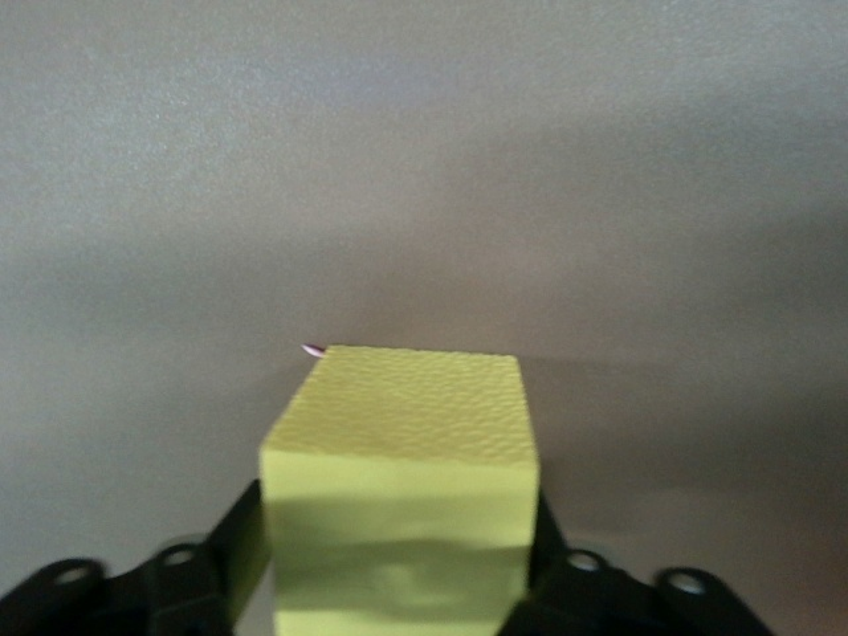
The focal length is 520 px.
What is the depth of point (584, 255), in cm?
14.7
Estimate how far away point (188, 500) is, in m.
0.189
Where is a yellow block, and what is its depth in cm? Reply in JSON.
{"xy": [399, 460], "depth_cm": 10.3}
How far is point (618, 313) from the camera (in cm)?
15.2
